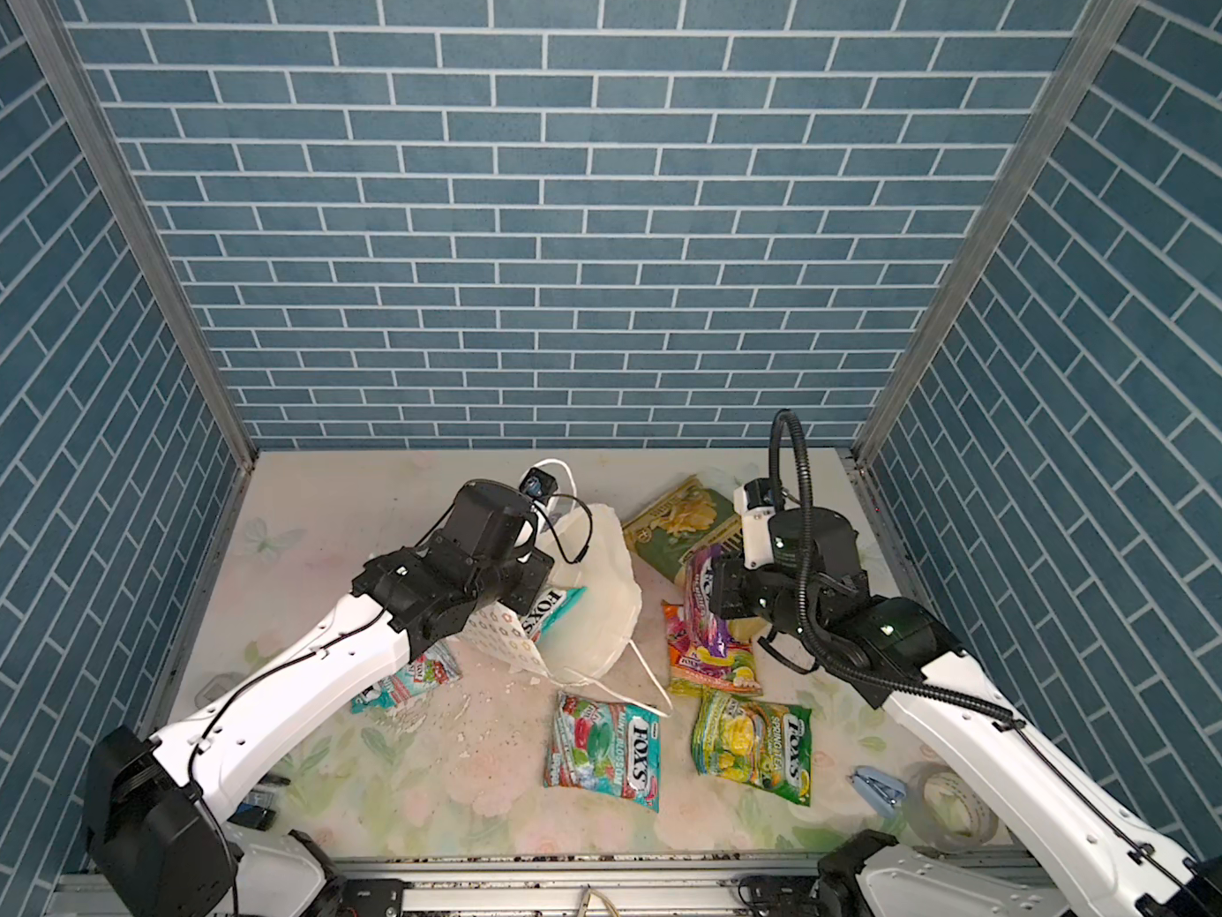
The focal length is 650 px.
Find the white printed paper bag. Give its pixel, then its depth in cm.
(590, 646), 88.1 cm
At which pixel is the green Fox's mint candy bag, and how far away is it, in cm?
(438, 668), 92.7 cm
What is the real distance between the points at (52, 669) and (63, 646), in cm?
2.8
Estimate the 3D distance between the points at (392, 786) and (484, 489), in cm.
48.2
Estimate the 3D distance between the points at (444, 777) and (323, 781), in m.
0.16
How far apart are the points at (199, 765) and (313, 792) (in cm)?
48.1
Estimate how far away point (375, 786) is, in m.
0.85
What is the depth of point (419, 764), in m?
0.87
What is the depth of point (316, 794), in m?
0.84
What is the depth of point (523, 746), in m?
0.89
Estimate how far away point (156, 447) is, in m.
0.98
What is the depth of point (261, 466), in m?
1.22
